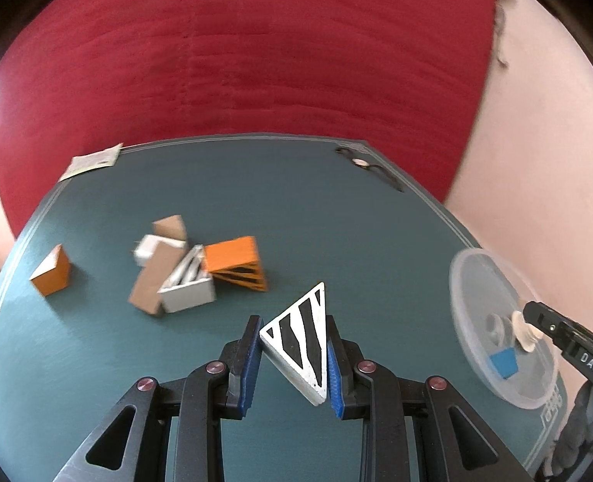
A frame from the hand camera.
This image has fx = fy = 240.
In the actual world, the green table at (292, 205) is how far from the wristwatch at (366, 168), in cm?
Around 23.1 cm.
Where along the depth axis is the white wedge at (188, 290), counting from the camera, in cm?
Depth: 16.5 cm.
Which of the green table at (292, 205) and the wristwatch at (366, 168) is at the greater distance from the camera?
the wristwatch
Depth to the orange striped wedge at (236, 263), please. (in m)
Depth: 0.175 m.
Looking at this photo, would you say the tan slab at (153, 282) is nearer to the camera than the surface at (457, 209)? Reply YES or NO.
YES
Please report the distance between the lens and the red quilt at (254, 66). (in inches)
Around 17.0 in.
